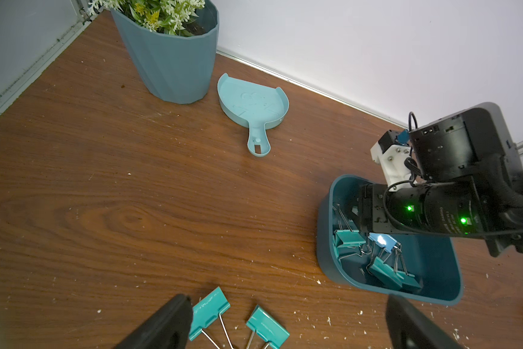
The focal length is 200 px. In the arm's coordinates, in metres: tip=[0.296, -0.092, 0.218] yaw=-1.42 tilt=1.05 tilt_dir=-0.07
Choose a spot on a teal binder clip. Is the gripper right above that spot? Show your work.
Teal binder clip: pixel (262, 324)
Where the gripper would land: (229, 304)
Offset right in the image ≈ 0.045 m
Offset up in the image ≈ -0.020 m
Image right, in the arm's axes = (cos(yaw), sin(yaw)) = (cos(-1.42), sin(-1.42)) = (0.150, -0.989)
Image up, in the arm's axes = (-sin(yaw), cos(yaw)) = (0.989, 0.150)
Move = offset right × image right + offset up × image up = 0.045 × (0.150, -0.989) + (-0.020) × (0.989, 0.150) = (-0.013, -0.048) m
Target = tip + move = (0.296, -0.092) + (-0.013, -0.048) = (0.283, -0.140) m
Distance to move = √((-0.013)² + (-0.048)²) = 0.050 m
Lined up (within 0.02 m)? 0.050 ≥ 0.02, so no
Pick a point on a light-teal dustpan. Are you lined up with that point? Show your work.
Light-teal dustpan: pixel (256, 104)
Where the gripper would land: (229, 304)
Offset right in the image ≈ 0.009 m
Offset up in the image ≈ 0.338 m
Image right, in the arm's axes = (cos(yaw), sin(yaw)) = (cos(-1.42), sin(-1.42)) = (0.150, -0.989)
Image up, in the arm's axes = (-sin(yaw), cos(yaw)) = (0.989, 0.150)
Move = offset right × image right + offset up × image up = 0.009 × (0.150, -0.989) + 0.338 × (0.989, 0.150) = (0.336, 0.042) m
Target = tip + move = (0.296, -0.092) + (0.336, 0.042) = (0.632, -0.050) m
Distance to move = √(0.336² + 0.042²) = 0.339 m
Lined up (within 0.02 m)? 0.339 ≥ 0.02, so no
